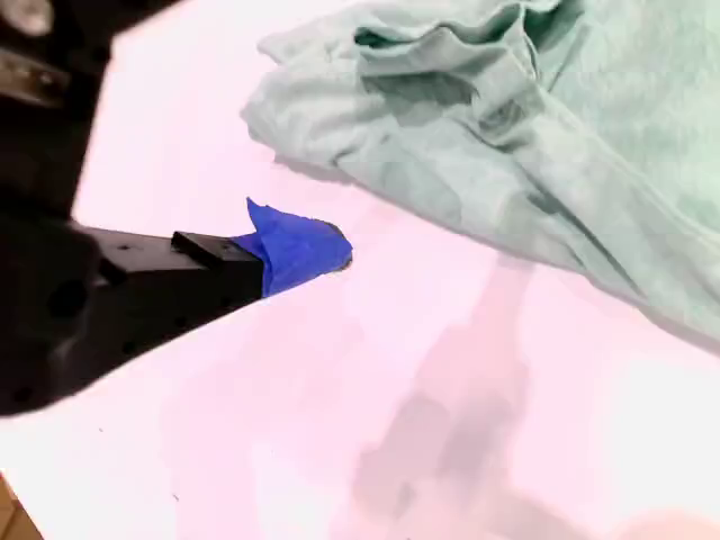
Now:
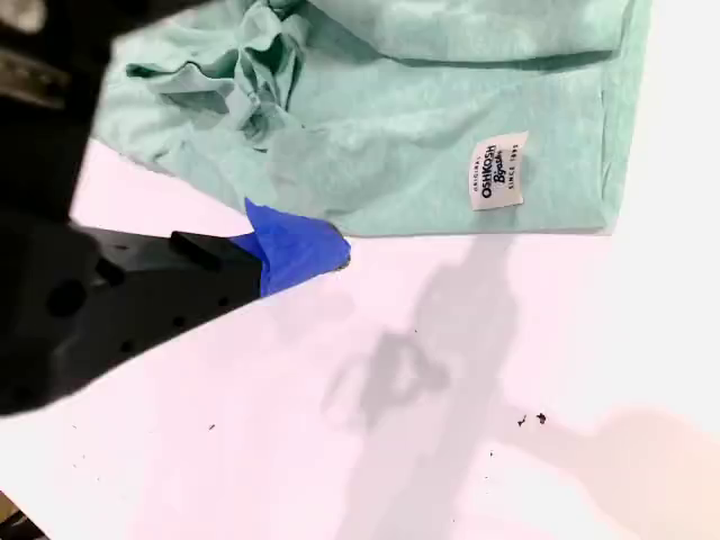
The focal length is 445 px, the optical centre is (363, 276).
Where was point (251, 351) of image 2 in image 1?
[433, 481]
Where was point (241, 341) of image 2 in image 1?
[413, 459]
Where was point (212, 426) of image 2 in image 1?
out of view
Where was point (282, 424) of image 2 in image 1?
out of view
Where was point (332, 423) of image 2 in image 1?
out of view
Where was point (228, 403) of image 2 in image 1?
out of view
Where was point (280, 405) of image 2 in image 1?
out of view
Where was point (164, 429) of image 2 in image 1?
out of view
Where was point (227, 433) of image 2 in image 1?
out of view
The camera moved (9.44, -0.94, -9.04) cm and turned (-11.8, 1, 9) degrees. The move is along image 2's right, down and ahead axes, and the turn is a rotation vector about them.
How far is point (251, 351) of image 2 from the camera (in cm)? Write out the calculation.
In image 1: (433, 481)
Lens distortion: small
Corrected for the turn = (433, 481) rotated by (11.8, -1, -9) degrees = (443, 367)
Shift in x = 443 − 251 = 192 px
Pixels from centre = 443 − 363 = 80 px
Depth = (focal length × move right − pixels from centre × move ahead) ÷ shift = (445 × 9.44 − 80 × (-9.04)) ÷ 192 = (4200.8 − (-723.2)) ÷ 192 = 4924 ÷ 192 = 25.6 cm
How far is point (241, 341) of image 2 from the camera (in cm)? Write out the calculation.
In image 1: (413, 459)
Lens distortion: small
Corrected for the turn = (413, 459) rotated by (11.8, -1, -9) degrees = (422, 350)
Shift in x = 422 − 241 = 181 px
Pixels from centre = 422 − 363 = 59 px
Depth = (focal length × move right − pixels from centre × move ahead) ÷ shift = (445 × 9.44 − 59 × (-9.04)) ÷ 181 = (4200.8 − (-533.36)) ÷ 181 = 4734.16 ÷ 181 = 26.2 cm
